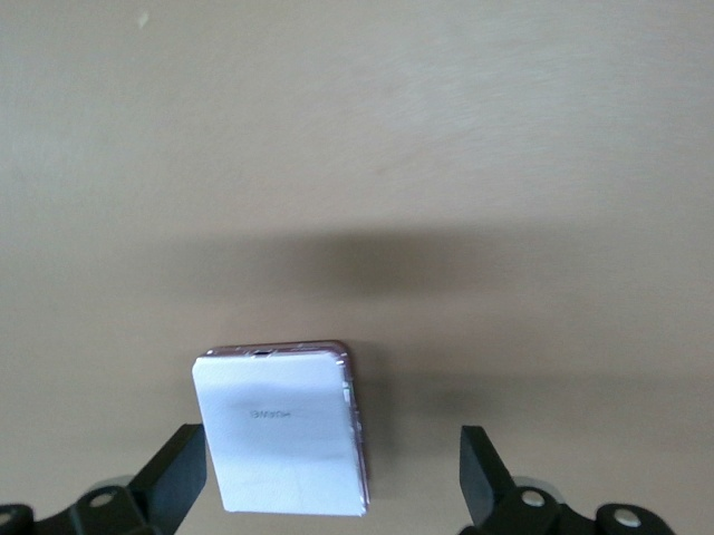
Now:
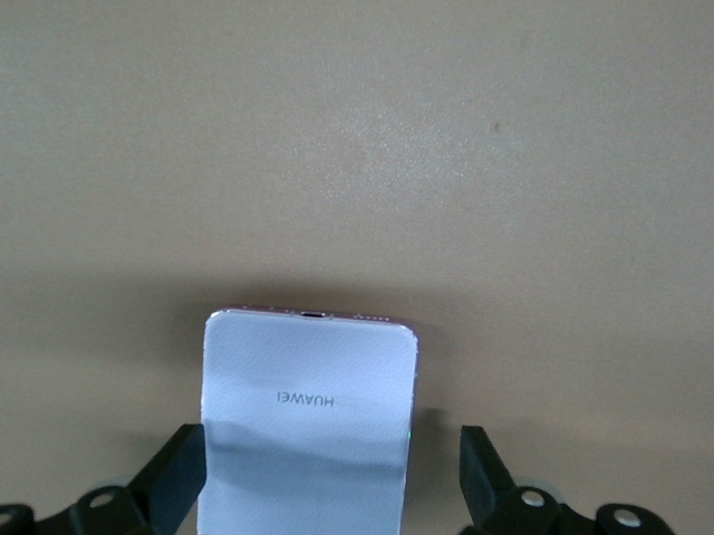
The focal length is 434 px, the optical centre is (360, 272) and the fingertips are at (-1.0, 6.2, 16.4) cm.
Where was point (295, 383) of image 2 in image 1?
[260, 404]
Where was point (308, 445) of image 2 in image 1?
[279, 445]
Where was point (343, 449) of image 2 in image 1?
[304, 446]
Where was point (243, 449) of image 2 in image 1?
[236, 451]
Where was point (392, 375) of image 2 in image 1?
[326, 390]
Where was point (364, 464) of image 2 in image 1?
[322, 456]
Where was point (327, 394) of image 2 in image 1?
[284, 409]
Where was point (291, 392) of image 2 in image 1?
[259, 410]
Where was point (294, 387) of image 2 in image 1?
[260, 406]
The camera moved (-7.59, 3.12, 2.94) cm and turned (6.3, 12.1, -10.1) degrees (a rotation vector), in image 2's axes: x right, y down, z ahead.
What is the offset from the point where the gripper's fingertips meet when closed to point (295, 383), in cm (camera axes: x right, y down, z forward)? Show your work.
In image 1: (260, 404)
Lens distortion: small
Without the rotation = (260, 404) rotated by (-6.3, -12.1, 10.1) degrees = (121, 441)
Parallax in x = 121 - 295 = -174 px
Pixels from centre = 121 - 360 = -239 px
Depth = (focal length · move right - pixels from centre · move ahead) / parallax = (434 · (-7.59) - (-239) · 2.94) / (-174) = (-3294.06 - (-702.66)) / (-174) = -2591.4 / (-174) = 14.9 cm
Right of the camera = (x - centre x) · depth / focal length = (295 - 360) · 14.9 / 434 = -2.2 cm
Down from the camera = (y - centre y) · depth / focal length = (383 - 272) · 14.9 / 434 = 3.8 cm
Offset = (right, down, depth) - fingertips = (-2.2, 3.8, 14.9) - (-1.0, 6.2, 16.4) = (-1.2, -2.4, -1.5) cm
Is that point where the fingertips would close? no
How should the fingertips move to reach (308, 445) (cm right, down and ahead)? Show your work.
In image 1: (279, 445)
Lens distortion: small
Without the rotation = (279, 445) rotated by (-6.3, -12.1, 10.1) degrees = (133, 491)
Parallax in x = 133 - 308 = -175 px
Pixels from centre = 133 - 360 = -227 px
Depth = (focal length · move right - pixels from centre · move ahead) / parallax = (434 · (-7.59) - (-227) · 2.94) / (-175) = (-3294.06 - (-667.38)) / (-175) = -2626.68 / (-175) = 15.0 cm
Right of the camera = (x - centre x) · depth / focal length = (308 - 360) · 15.0 / 434 = -1.8 cm
Down from the camera = (y - centre y) · depth / focal length = (445 - 272) · 15.0 / 434 = 6.0 cm
Offset = (right, down, depth) - fingertips = (-1.8, 6.0, 15.0) - (-1.0, 6.2, 16.4) = (-0.8, -0.2, -1.4) cm
Is that point where the fingertips would close? yes
